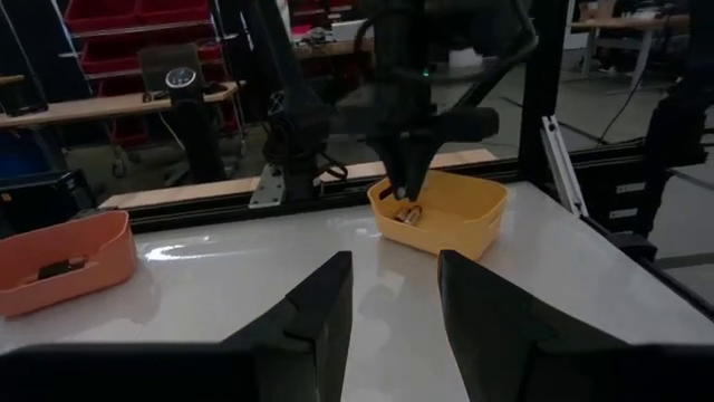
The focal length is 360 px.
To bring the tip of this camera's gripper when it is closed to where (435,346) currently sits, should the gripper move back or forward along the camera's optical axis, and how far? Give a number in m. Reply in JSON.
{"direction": "forward", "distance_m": 0.196}

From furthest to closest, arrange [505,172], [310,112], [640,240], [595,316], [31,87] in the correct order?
[31,87]
[505,172]
[310,112]
[640,240]
[595,316]

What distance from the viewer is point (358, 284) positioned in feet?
1.279

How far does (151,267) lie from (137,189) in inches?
115.45

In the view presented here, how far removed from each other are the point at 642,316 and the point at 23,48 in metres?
4.371

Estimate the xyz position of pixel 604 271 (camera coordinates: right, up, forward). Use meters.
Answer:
(0.248, -0.069, 0.363)

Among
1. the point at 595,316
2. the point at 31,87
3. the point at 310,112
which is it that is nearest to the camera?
the point at 595,316

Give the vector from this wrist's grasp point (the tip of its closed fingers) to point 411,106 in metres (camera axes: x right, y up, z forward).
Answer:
(0.038, 0.111, 0.230)

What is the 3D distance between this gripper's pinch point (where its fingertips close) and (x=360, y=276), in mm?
298

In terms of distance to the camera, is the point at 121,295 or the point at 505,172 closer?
the point at 121,295

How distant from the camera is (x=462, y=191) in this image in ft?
1.509

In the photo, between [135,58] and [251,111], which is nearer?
[135,58]

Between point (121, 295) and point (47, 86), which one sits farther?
point (47, 86)

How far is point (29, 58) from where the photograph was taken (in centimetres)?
307.0

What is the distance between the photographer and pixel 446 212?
19.02 inches

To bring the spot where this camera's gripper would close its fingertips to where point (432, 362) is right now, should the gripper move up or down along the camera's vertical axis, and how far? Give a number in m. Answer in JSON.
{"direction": "down", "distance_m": 0.109}

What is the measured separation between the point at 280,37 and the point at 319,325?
499mm

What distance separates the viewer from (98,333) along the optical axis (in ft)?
1.192

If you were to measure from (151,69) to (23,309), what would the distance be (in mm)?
3000

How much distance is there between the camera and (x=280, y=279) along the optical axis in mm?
411

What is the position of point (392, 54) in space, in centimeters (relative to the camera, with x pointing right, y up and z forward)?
(3.1, 14.2, 34.0)

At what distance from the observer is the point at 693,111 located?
53.8cm

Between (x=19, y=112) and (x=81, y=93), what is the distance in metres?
0.642

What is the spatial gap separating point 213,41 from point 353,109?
336.2 centimetres

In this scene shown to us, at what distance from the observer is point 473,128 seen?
0.334 m

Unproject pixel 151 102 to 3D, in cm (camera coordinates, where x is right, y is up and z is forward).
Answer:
(-140.5, 68.9, 241.8)

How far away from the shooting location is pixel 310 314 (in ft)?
0.219
